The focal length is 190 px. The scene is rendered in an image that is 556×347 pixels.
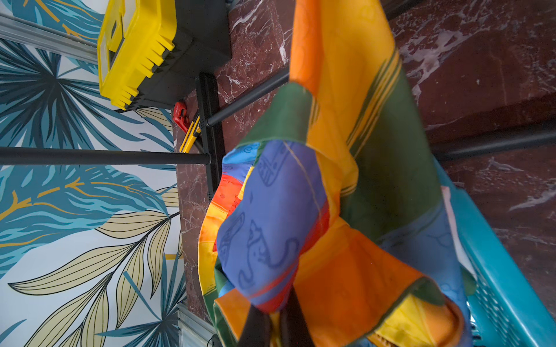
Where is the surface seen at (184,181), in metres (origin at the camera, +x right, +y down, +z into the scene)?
(-0.273, 0.032, 0.604)

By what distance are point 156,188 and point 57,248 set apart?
25.3 centimetres

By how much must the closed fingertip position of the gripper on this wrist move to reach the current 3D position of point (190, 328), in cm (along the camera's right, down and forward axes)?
(-25.6, 40.6, 51.0)

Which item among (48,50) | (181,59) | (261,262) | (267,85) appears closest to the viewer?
(261,262)

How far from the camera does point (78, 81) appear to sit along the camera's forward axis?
53.5 centimetres

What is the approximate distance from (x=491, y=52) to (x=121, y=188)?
782mm

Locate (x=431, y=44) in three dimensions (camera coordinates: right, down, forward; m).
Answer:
(0.179, -0.132, 0.219)

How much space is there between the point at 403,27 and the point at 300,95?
26.0 cm

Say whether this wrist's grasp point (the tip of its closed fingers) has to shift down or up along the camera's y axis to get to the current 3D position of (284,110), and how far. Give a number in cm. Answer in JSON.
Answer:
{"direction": "up", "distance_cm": 7.0}

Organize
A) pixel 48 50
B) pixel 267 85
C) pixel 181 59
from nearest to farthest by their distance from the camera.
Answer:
pixel 267 85 → pixel 181 59 → pixel 48 50

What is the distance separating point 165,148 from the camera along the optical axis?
2.257 feet

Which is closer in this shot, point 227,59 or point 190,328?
point 227,59

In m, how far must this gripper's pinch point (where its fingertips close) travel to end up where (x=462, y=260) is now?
0.134

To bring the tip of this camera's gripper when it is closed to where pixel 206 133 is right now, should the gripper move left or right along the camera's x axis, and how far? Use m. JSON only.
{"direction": "left", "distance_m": 0.154}

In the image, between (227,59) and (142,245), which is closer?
(227,59)

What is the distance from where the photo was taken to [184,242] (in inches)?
24.13

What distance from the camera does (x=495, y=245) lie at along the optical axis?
0.393ft

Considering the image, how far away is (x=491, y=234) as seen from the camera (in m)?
0.121

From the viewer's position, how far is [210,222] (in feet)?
0.768

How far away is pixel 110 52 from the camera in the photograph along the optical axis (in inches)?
17.66

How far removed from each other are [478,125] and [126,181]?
2.494 ft

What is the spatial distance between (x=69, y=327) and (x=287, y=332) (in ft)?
2.317

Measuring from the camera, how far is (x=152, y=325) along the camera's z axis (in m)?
0.593

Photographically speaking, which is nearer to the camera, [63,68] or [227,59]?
[227,59]

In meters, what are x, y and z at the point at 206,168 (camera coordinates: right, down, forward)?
(-0.152, -0.005, 0.449)

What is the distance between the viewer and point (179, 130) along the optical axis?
0.615 meters

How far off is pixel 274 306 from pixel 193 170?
55.7cm
